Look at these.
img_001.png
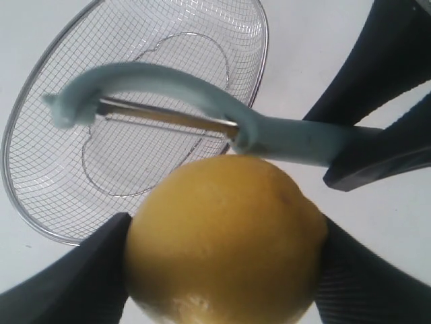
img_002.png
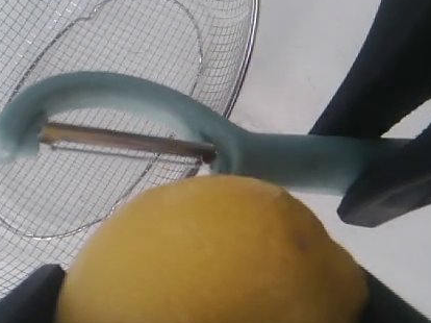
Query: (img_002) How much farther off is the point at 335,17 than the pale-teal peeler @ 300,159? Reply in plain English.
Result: It's 23.6 cm farther away.
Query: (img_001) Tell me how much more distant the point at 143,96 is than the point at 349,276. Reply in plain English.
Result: The point at 143,96 is 29.3 cm farther back.
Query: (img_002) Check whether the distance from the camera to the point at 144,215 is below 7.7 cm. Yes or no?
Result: no
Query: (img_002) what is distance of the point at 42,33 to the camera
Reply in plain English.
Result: About 40.0 cm.
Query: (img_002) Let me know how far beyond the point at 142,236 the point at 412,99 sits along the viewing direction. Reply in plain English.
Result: Around 8.1 cm, I think.
